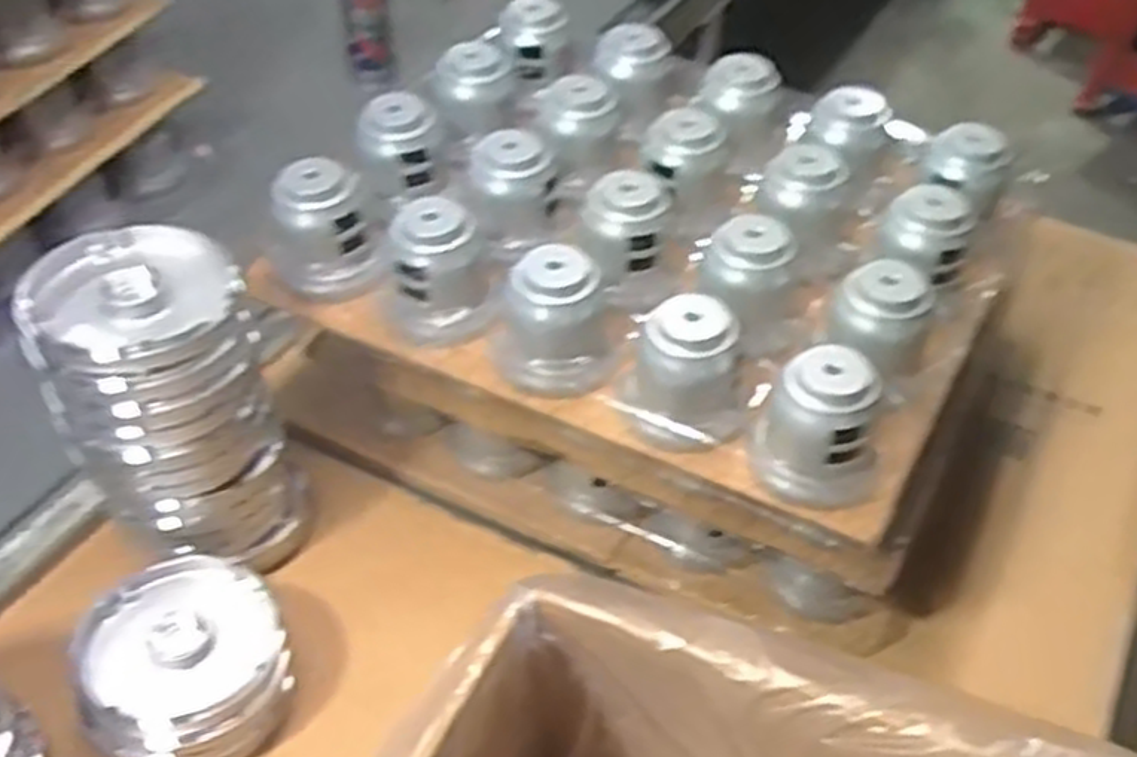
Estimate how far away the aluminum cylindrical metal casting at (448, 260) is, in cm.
77.6
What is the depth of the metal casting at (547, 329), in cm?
74.7
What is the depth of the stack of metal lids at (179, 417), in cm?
78.2
